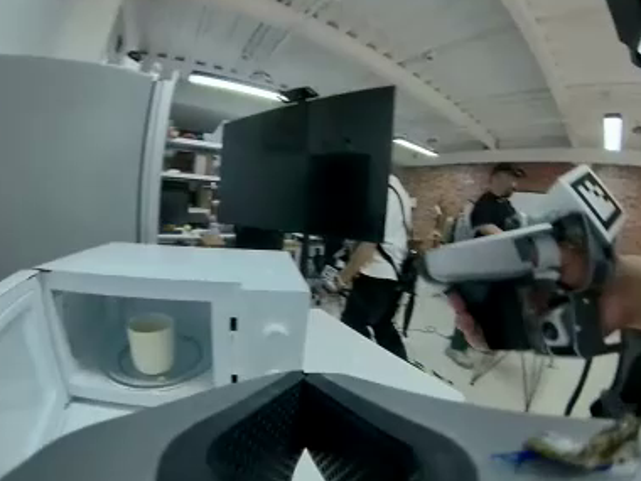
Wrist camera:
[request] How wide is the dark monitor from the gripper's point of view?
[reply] 0.723 m
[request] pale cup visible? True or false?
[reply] true
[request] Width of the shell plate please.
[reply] not in view
